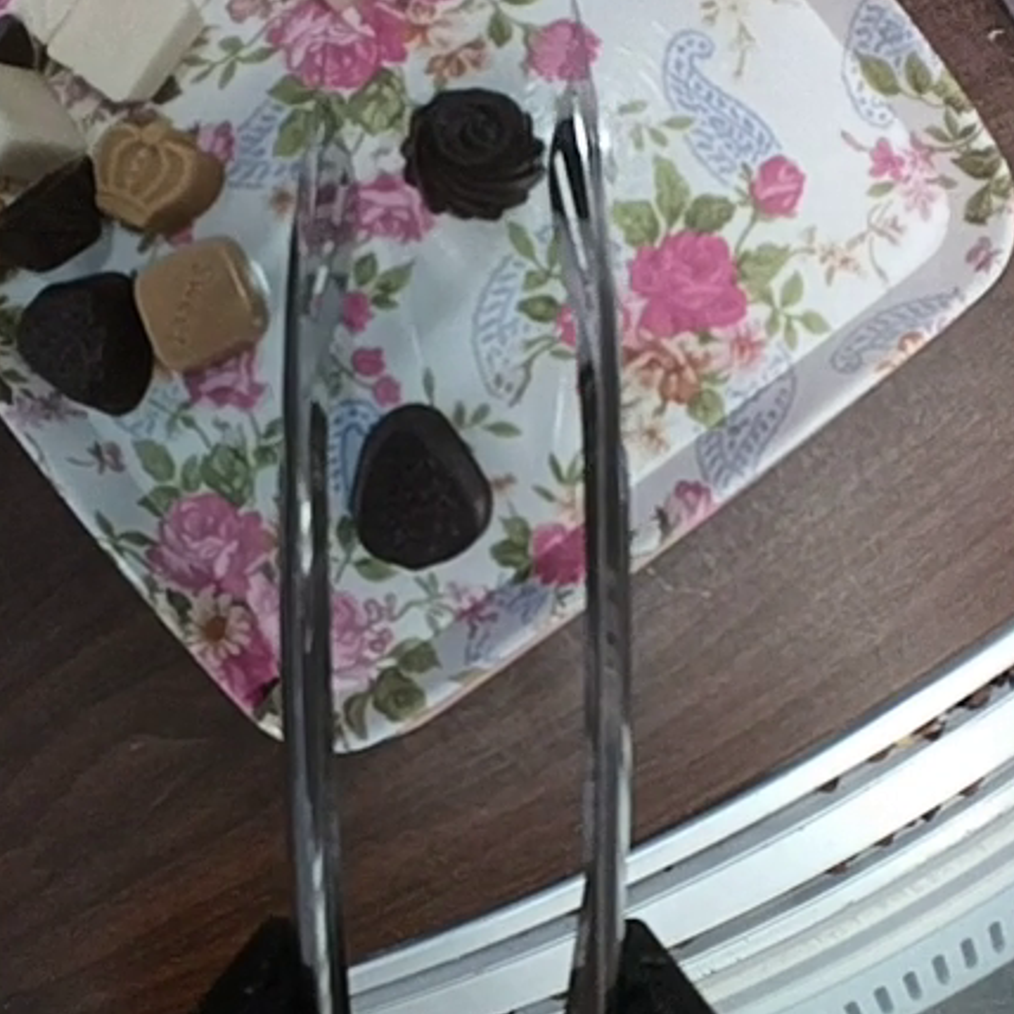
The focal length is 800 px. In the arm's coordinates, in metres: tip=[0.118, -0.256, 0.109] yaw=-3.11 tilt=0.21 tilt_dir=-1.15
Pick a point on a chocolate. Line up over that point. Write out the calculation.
Chocolate: at (475, 155)
Where the gripper would land: (484, 694)
Gap right in the image ≈ -0.001 m
Gap up in the image ≈ 0.113 m
Image right, in the arm's axes = (cos(yaw), sin(yaw)) = (cos(-3.11), sin(-3.11)) = (-1.000, -0.032)
Image up, in the arm's axes = (-sin(yaw), cos(yaw)) = (0.032, -1.000)
Move = gap right * image right + gap up * image up = -0.001 * (-1.000, -0.032) + 0.113 * (0.032, -1.000) = (0.005, -0.113) m
Goal = tip + move = (0.118, -0.256) + (0.005, -0.113) = (0.123, -0.369) m
Distance to move = sqrt(0.005^2 + (-0.113)^2) = 0.113 m
Lined up to begin with (within 0.02 m)? 0.113 >= 0.02, so no
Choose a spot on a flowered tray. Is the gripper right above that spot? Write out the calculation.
Flowered tray: at (811, 190)
Where the gripper would land: (484, 694)
Gap right in the image ≈ 0.071 m
Gap up in the image ≈ 0.113 m
Image right, in the arm's axes = (cos(yaw), sin(yaw)) = (cos(-3.11), sin(-3.11)) = (-1.000, -0.032)
Image up, in the arm's axes = (-sin(yaw), cos(yaw)) = (0.032, -1.000)
Move = gap right * image right + gap up * image up = 0.071 * (-1.000, -0.032) + 0.113 * (0.032, -1.000) = (-0.067, -0.115) m
Goal = tip + move = (0.118, -0.256) + (-0.067, -0.115) = (0.051, -0.371) m
Distance to move = sqrt((-0.067)^2 + (-0.115)^2) = 0.133 m
Lined up (within 0.02 m)? 0.133 >= 0.02, so no
